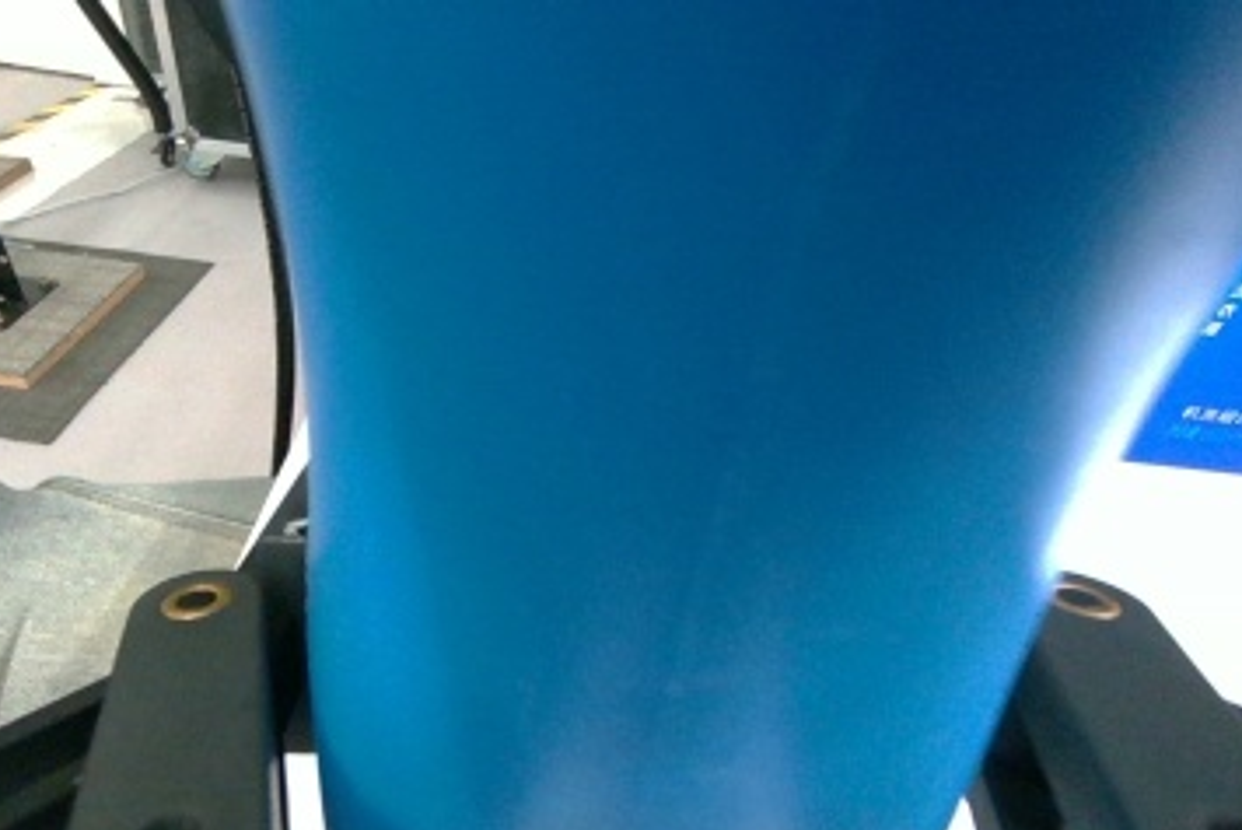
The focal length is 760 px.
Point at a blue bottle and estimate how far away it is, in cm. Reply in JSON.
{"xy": [757, 264], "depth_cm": 4.0}
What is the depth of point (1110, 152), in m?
0.038
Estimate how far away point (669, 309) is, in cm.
4.1
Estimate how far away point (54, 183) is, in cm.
195.7
